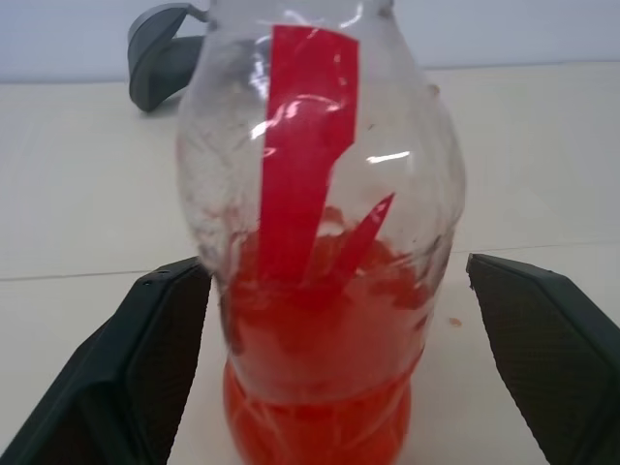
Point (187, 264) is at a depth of 80 mm.
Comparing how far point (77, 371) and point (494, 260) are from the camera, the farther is point (494, 260).
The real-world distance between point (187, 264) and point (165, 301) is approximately 13 mm.
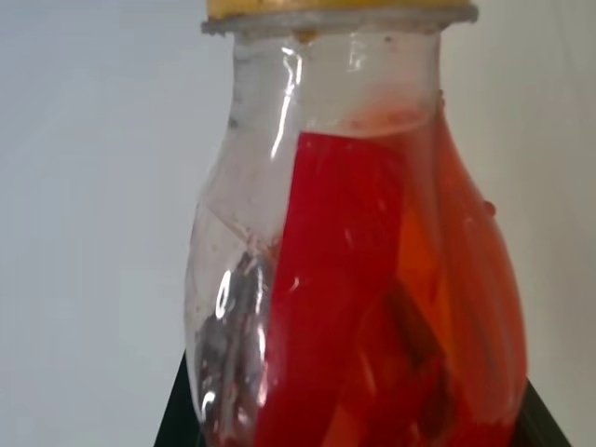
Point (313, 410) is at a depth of 56 mm.
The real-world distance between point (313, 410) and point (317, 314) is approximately 17 mm.
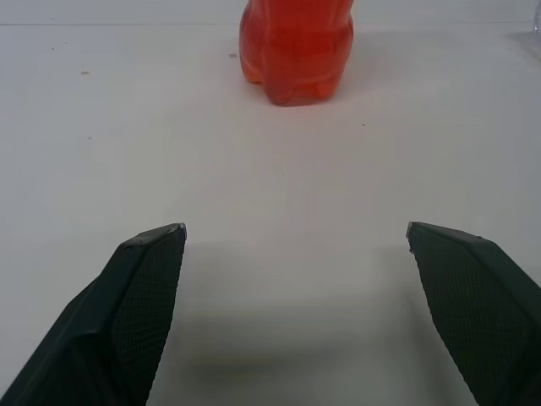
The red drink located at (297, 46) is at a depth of 162 mm.
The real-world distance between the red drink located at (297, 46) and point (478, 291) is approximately 136 mm.
